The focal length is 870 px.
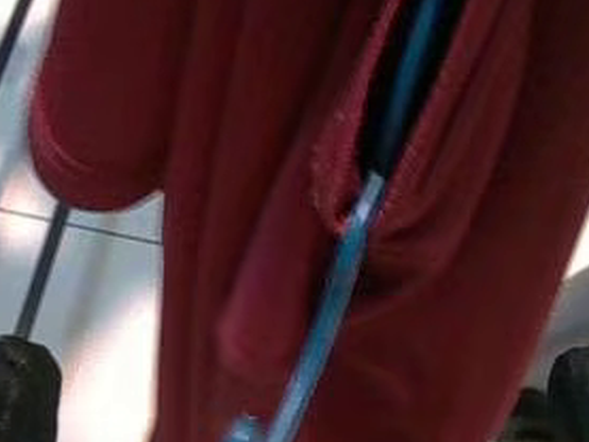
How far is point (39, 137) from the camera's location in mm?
263

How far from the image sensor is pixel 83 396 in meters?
0.81

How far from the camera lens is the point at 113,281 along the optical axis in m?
0.88

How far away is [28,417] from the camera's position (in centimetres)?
8.8

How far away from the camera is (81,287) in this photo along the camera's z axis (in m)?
0.87

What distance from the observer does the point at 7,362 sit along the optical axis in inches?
3.68

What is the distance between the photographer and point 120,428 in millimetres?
807
